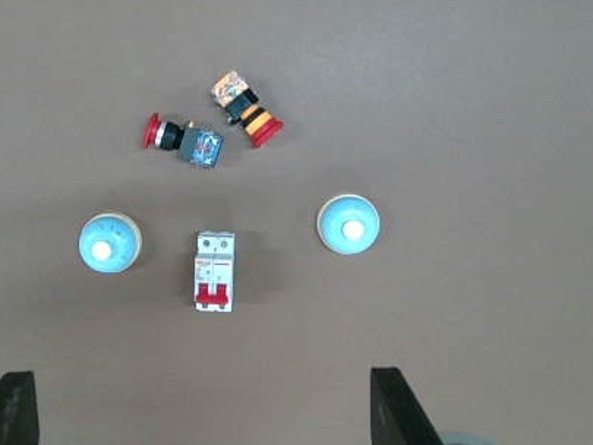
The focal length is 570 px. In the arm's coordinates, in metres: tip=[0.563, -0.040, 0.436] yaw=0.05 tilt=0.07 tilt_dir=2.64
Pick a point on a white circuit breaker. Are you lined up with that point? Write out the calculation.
White circuit breaker: at (213, 271)
Spot straight below the gripper: (252, 196)
Error right in the picture ≈ -0.037 m
Error up in the picture ≈ -0.065 m
Picture right, in the arm's axes = (cos(yaw), sin(yaw)) = (cos(0.05), sin(0.05)) = (0.999, 0.050)
Picture up, in the arm's axes = (-sin(yaw), cos(yaw)) = (-0.050, 0.999)
Move = error right × picture right + error up × picture up = -0.037 × (0.999, 0.050) + (-0.065) × (-0.050, 0.999) = (-0.034, -0.067) m
Target = tip + move = (0.563, -0.040) + (-0.034, -0.067) = (0.529, -0.107) m
Distance to move = √((-0.034)² + (-0.067)²) = 0.075 m
Lined up (within 0.02 m)? 0.075 ≥ 0.02, so no
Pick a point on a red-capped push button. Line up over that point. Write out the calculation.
Red-capped push button: at (186, 139)
Spot straight below the gripper: (252, 196)
Error right in the picture ≈ -0.064 m
Error up in the picture ≈ 0.061 m
Picture right, in the arm's axes = (cos(yaw), sin(yaw)) = (cos(0.05), sin(0.05)) = (0.999, 0.050)
Picture up, in the arm's axes = (-sin(yaw), cos(yaw)) = (-0.050, 0.999)
Move = error right × picture right + error up × picture up = -0.064 × (0.999, 0.050) + 0.061 × (-0.050, 0.999) = (-0.067, 0.058) m
Target = tip + move = (0.563, -0.040) + (-0.067, 0.058) = (0.496, 0.018) m
Distance to move = √((-0.067)² + 0.058²) = 0.089 m
Lined up before moving (within 0.02 m)? 0.089 ≥ 0.02, so no
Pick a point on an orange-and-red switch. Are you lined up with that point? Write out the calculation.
Orange-and-red switch: at (246, 110)
Spot straight below the gripper: (252, 196)
Error right in the picture ≈ -0.003 m
Error up in the picture ≈ 0.090 m
Picture right, in the arm's axes = (cos(yaw), sin(yaw)) = (cos(0.05), sin(0.05)) = (0.999, 0.050)
Picture up, in the arm's axes = (-sin(yaw), cos(yaw)) = (-0.050, 0.999)
Move = error right × picture right + error up × picture up = -0.003 × (0.999, 0.050) + 0.090 × (-0.050, 0.999) = (-0.007, 0.090) m
Target = tip + move = (0.563, -0.040) + (-0.007, 0.090) = (0.556, 0.050) m
Distance to move = √((-0.007)² + 0.090²) = 0.090 m
Lined up (within 0.02 m)? 0.090 ≥ 0.02, so no
